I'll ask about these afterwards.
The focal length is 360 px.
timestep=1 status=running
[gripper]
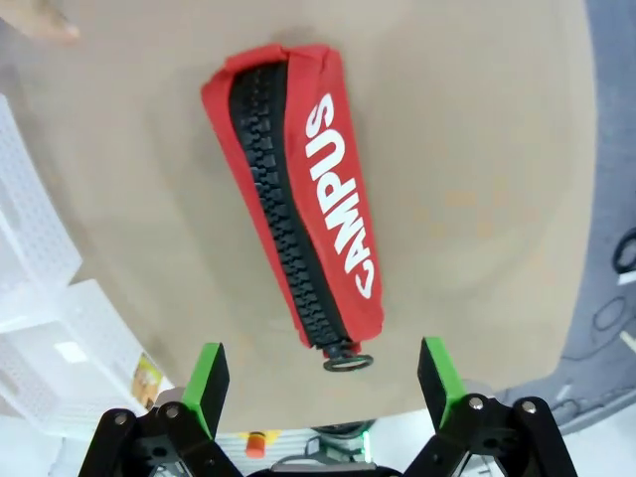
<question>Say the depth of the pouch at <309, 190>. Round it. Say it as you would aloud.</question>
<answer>seventeen centimetres</answer>
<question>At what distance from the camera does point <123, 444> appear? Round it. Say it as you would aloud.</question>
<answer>eight centimetres</answer>
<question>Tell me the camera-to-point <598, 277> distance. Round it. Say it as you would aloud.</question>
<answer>one hundred forty-two centimetres</answer>
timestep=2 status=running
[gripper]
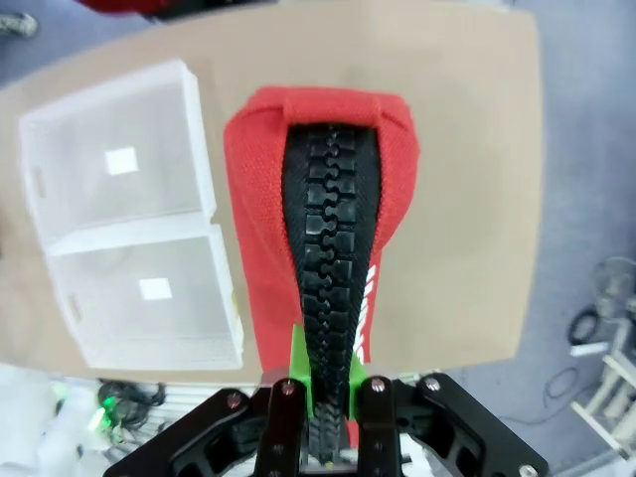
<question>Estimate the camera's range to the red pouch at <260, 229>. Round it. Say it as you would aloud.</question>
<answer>ten centimetres</answer>
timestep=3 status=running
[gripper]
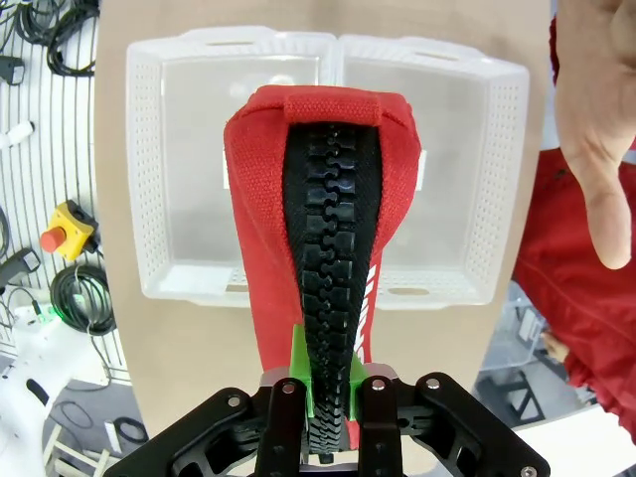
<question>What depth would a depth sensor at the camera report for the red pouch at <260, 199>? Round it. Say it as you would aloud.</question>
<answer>ten centimetres</answer>
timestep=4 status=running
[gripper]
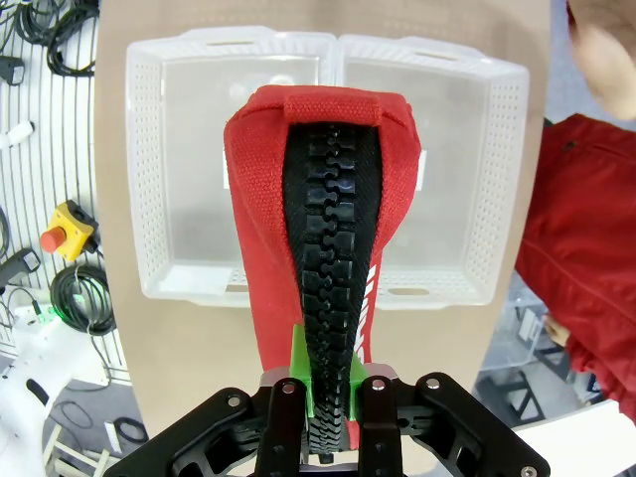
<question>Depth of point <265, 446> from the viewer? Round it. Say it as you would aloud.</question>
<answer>eight centimetres</answer>
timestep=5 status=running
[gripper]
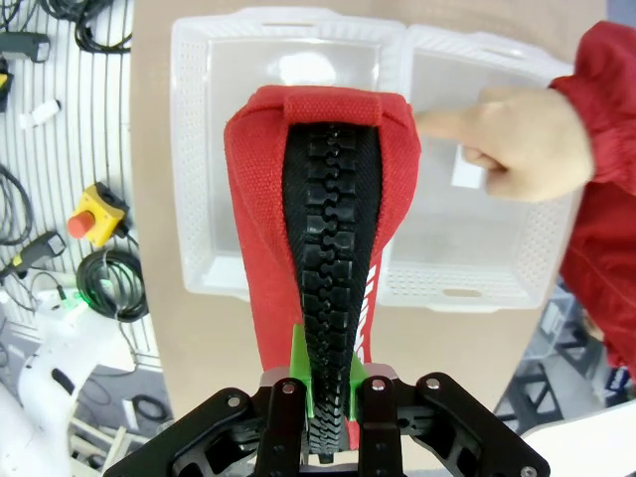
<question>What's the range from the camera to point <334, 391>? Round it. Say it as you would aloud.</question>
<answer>eleven centimetres</answer>
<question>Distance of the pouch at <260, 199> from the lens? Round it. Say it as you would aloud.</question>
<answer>ten centimetres</answer>
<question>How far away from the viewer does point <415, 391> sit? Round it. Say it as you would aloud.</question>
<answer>ten centimetres</answer>
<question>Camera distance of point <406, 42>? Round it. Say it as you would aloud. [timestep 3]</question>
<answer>thirty centimetres</answer>
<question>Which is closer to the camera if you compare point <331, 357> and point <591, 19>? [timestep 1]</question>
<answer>point <331, 357></answer>
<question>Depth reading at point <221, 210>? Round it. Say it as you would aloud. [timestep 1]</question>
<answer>twenty-eight centimetres</answer>
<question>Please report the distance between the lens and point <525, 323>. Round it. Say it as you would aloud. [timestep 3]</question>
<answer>one hundred fifty-three centimetres</answer>
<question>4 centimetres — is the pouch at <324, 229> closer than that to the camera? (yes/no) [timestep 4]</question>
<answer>no</answer>
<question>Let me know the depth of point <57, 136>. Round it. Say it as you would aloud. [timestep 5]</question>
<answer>fifty-one centimetres</answer>
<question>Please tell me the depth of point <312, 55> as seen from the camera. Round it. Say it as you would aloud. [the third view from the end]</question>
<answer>thirty-six centimetres</answer>
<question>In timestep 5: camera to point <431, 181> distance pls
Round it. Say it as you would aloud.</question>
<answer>forty centimetres</answer>
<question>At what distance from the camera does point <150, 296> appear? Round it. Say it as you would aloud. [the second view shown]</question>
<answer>fifty-four centimetres</answer>
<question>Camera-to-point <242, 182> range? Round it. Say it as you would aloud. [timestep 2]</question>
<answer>ten centimetres</answer>
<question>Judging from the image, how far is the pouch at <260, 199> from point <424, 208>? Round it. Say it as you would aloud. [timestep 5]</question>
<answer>thirty-five centimetres</answer>
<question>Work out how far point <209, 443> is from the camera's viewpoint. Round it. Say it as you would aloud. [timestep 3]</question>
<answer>eight centimetres</answer>
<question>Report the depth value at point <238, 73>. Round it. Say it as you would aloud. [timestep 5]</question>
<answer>thirty-six centimetres</answer>
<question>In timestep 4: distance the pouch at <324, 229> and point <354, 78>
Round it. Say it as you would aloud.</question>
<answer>thirty-five centimetres</answer>
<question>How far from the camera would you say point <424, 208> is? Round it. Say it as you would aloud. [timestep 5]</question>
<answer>forty-one centimetres</answer>
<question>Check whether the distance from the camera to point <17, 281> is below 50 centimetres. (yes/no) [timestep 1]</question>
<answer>yes</answer>
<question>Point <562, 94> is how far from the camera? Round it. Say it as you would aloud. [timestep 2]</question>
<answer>one hundred twenty-four centimetres</answer>
